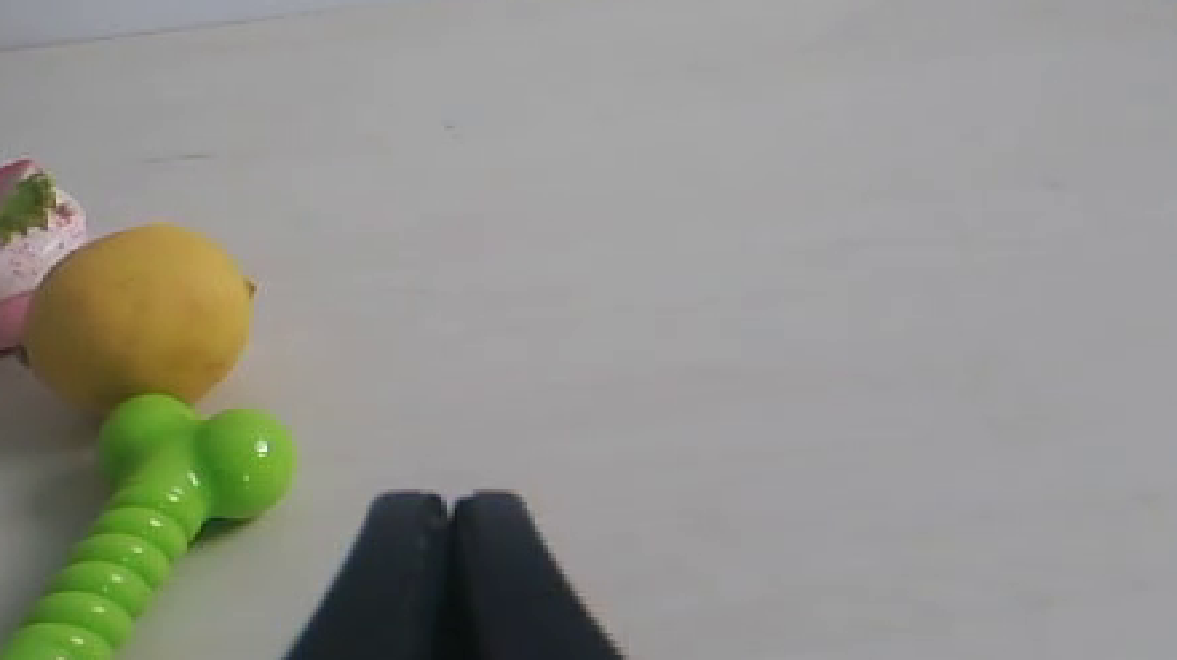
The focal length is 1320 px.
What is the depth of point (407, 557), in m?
0.10
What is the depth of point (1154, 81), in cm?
55.1
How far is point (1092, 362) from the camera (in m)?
0.41
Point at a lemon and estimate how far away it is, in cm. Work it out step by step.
Location: (140, 313)
Edges: (25, 327), (249, 306)
Apparent size = √((249 − 25)² + (327 − 306)²) = 225 px
Physical size ≈ 6.6 cm
Distance from the camera = focal length × physical size ÷ apparent size = 1320 × 6.6 ÷ 225 = 38.7 cm
